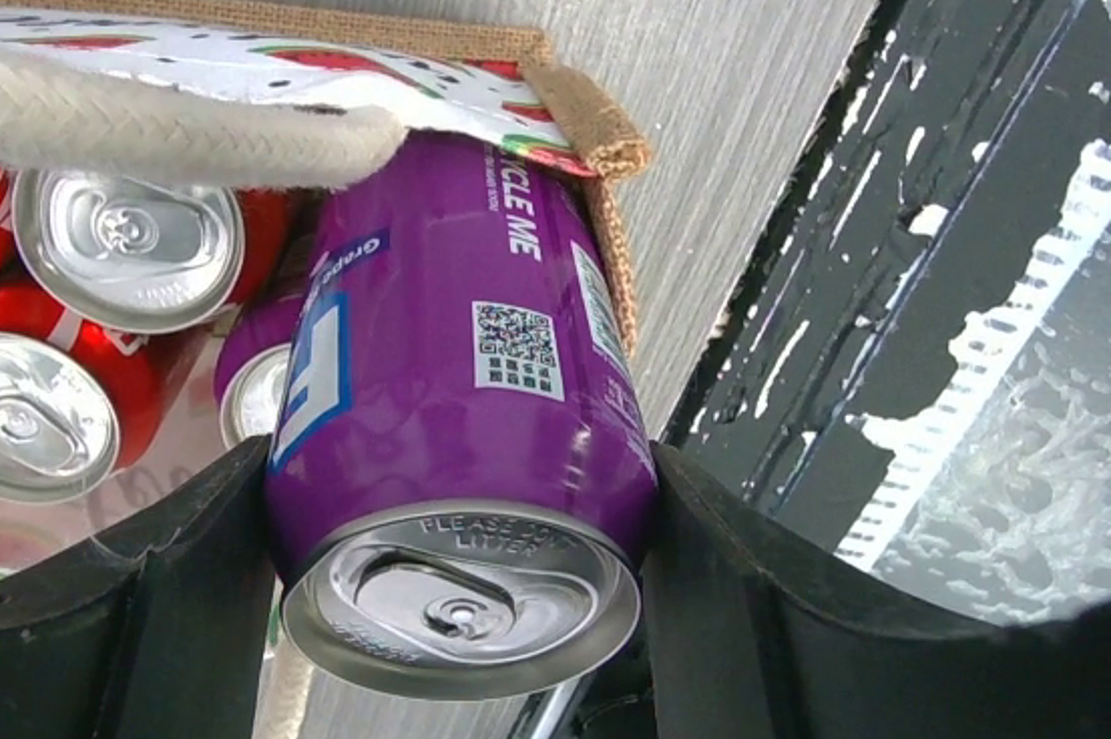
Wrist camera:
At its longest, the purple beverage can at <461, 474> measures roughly 101 millimeters.
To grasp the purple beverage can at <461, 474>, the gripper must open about 56 millimeters.
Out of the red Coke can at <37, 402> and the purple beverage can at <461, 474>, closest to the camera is the purple beverage can.
